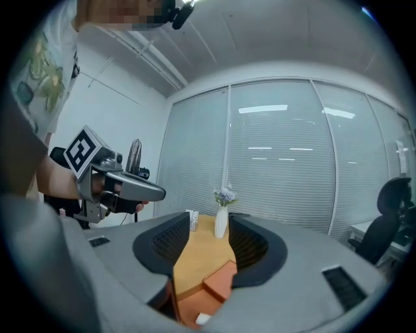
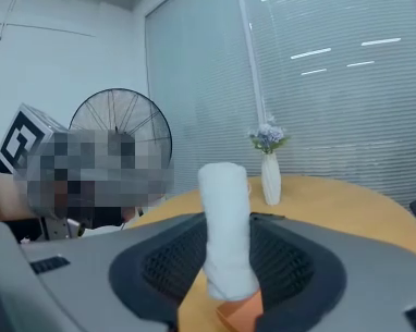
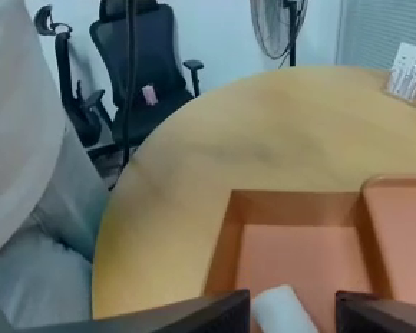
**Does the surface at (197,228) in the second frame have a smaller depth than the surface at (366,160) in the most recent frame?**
yes

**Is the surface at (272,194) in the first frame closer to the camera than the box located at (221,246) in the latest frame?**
no

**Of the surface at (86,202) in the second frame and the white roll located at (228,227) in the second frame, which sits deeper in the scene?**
the surface at (86,202) in the second frame

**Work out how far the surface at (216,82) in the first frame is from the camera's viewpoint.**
approximately 4.3 ft

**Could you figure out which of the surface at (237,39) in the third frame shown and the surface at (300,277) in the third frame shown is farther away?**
the surface at (237,39) in the third frame shown

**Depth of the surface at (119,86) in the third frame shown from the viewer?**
approximately 5.0 ft

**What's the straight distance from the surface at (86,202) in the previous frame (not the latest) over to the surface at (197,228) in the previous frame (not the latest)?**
approximately 0.4 ft

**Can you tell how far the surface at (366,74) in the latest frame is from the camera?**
approximately 1.8 ft

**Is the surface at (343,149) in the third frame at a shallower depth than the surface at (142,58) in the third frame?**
yes

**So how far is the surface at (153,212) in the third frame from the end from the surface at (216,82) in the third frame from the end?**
approximately 8.0 ft

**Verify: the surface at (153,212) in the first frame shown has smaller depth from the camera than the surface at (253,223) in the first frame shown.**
no

